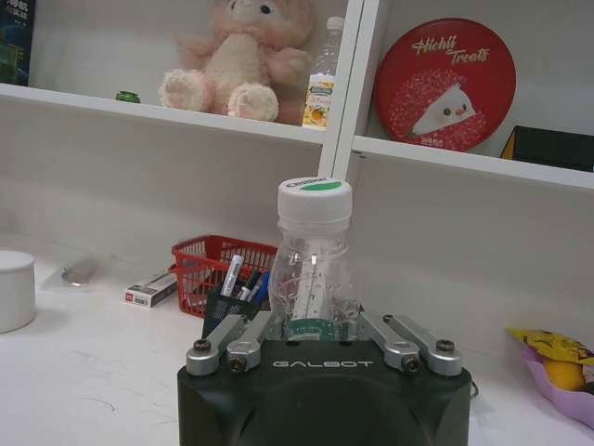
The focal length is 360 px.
Q: depth check: pixel (534,149) beyond pixel (45,119)?
A: No
Q: Depth-wise, pixel (449,252) or pixel (22,29): which comes first?
A: Pixel (449,252)
Q: Distance of pixel (128,372) from the lens? Round it.
A: 18 in
Q: How far back from the lens is pixel (156,349)? Round it.
A: 21 in
Q: How far does pixel (560,108) sit from pixel (128,372)? Round it.
A: 31 in
Q: How far is pixel (560,108) from me, looking through this camera? Round it.
A: 24 in
Q: Compute the norm of the vector from pixel (22,29) to pixel (156,349). Round it.
A: 32 in
